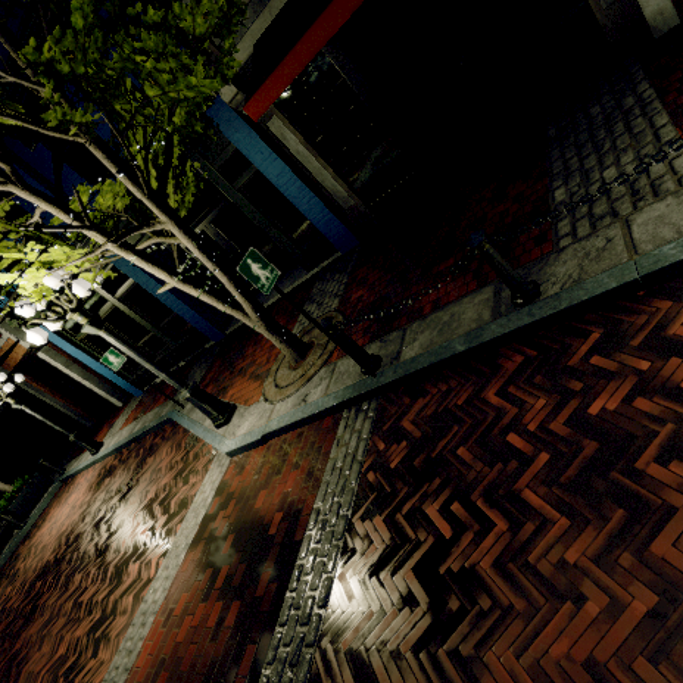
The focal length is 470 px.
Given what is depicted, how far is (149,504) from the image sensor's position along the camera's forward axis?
28.6ft

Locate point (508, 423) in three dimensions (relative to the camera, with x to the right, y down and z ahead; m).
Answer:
(1.35, 0.66, 3.72)

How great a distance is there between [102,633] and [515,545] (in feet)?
20.8

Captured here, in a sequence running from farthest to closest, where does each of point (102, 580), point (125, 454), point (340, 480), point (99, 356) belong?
point (99, 356) > point (125, 454) > point (102, 580) > point (340, 480)

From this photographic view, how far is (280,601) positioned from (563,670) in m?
2.69

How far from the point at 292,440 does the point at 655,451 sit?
437cm

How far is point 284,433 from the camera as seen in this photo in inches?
256

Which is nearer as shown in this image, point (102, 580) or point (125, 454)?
point (102, 580)

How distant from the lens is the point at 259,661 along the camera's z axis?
4039 millimetres

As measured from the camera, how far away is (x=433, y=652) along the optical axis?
2.96 meters

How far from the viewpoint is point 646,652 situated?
2.17 meters

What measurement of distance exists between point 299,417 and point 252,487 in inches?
43.3

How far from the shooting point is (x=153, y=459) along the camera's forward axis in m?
10.4

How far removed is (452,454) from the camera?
396 centimetres

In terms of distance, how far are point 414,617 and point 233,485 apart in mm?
3986

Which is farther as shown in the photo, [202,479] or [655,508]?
[202,479]

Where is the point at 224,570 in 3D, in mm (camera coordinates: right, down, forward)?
(-1308, 2595, 5388)

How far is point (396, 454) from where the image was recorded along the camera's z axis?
4.50m

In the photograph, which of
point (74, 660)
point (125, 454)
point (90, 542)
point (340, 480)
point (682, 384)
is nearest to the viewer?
point (682, 384)

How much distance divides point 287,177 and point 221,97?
64.1 inches

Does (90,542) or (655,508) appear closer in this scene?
(655,508)

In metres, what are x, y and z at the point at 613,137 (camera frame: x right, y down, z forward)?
(3.00, -2.24, 5.05)

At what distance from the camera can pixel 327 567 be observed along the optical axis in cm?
417
